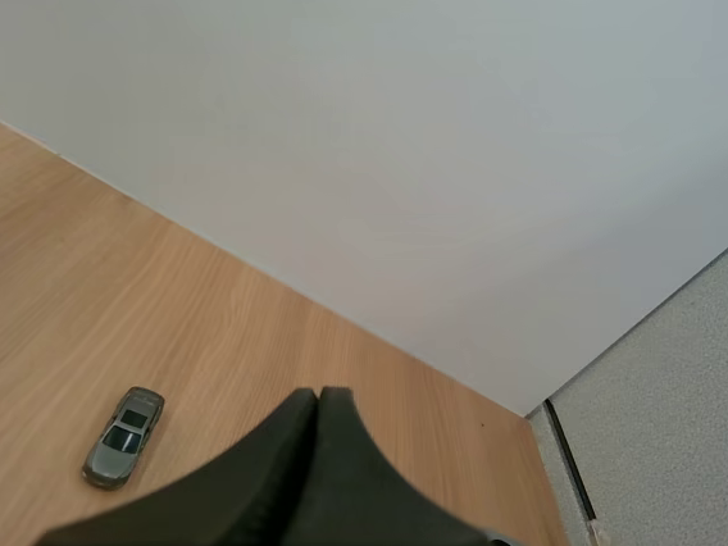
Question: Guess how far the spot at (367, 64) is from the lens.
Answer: 0.418 metres.

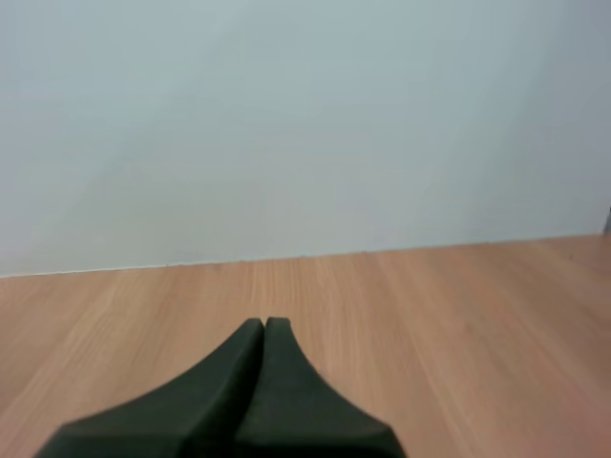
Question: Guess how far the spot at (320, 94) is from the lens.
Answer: 0.415 metres.

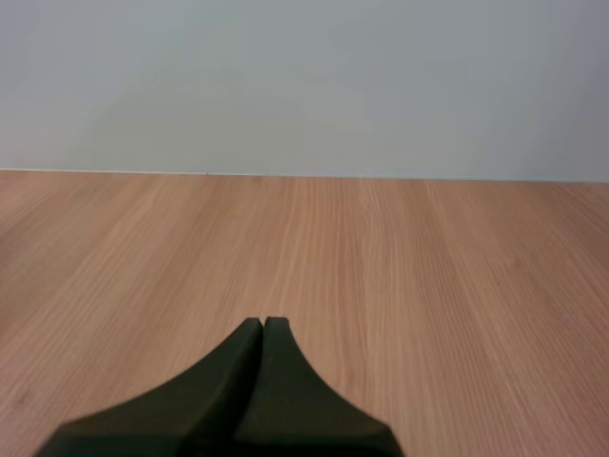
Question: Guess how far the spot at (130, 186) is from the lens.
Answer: 0.474 metres.

